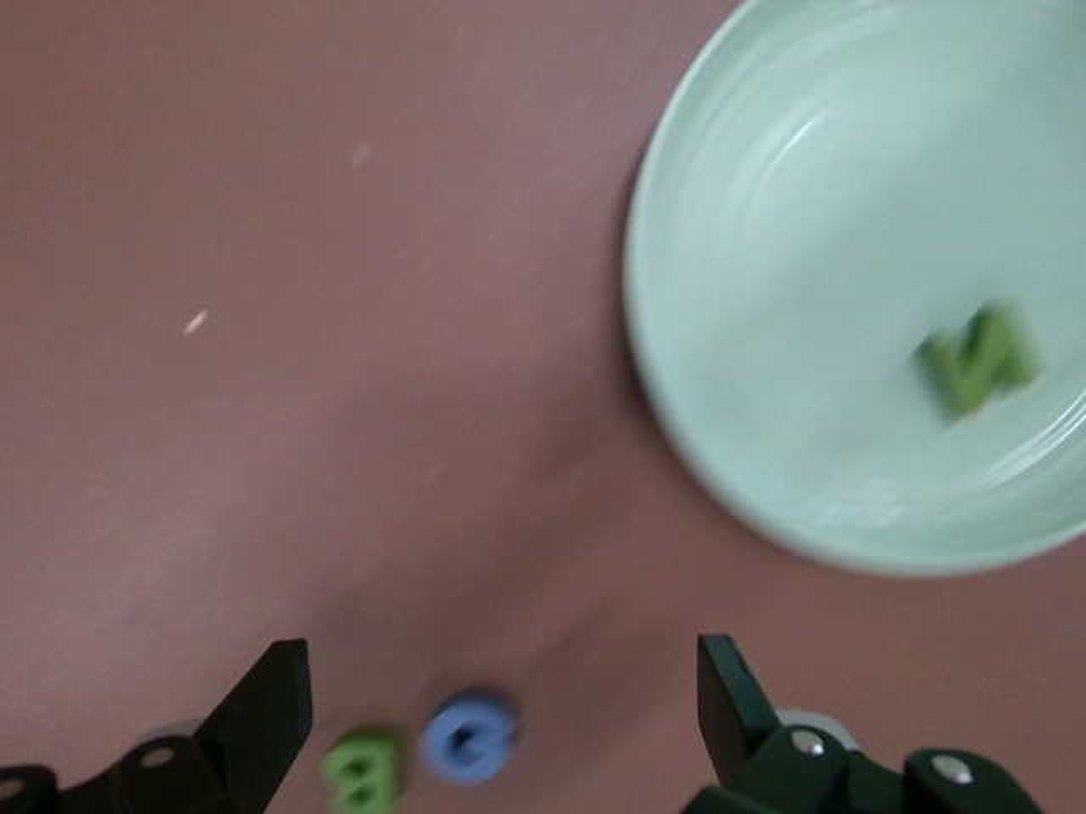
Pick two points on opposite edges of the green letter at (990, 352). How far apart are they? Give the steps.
True size: about 3.2 cm
Edges: (936, 380), (1022, 337)
Size in the image = sqrt((1022 - 936)^2 + (380 - 337)^2) = 96 px
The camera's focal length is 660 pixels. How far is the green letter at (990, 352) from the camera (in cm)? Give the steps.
Depth = focal length * true size / size in the image = 660 * 3.2 / 96 = 22.0 cm
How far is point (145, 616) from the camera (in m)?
0.243
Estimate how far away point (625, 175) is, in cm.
21.8
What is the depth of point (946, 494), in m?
0.226
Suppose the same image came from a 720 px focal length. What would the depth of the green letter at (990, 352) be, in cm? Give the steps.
Depth = focal length * true size / size in the image = 720 * 3.2 / 96 = 24.0 cm
